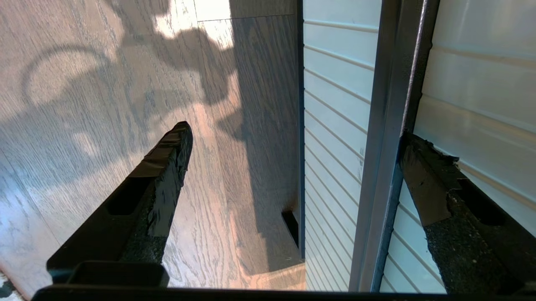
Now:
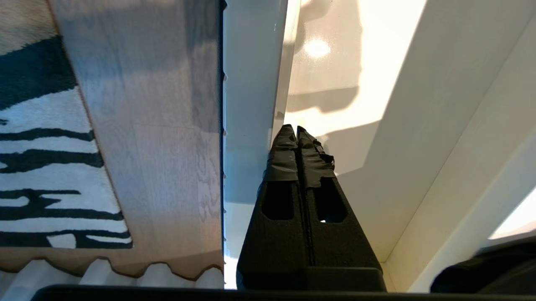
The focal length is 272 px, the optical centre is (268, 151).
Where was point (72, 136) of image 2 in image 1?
out of view
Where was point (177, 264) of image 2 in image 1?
out of view
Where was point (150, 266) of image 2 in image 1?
out of view
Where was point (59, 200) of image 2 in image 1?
out of view
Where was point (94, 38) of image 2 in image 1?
out of view
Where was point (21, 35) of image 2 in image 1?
out of view
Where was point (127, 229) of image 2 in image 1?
out of view
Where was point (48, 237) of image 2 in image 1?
out of view
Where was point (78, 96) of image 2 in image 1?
out of view
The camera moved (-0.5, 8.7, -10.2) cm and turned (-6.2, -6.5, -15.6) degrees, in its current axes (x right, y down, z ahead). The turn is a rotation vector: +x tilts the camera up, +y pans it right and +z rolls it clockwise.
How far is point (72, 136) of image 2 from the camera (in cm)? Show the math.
Match in image 1: out of view, so can't triangulate
Estimated depth ≈ 57.0 cm
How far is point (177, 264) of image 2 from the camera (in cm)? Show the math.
Match in image 1: out of view, so can't triangulate
Estimated depth ≈ 85.7 cm
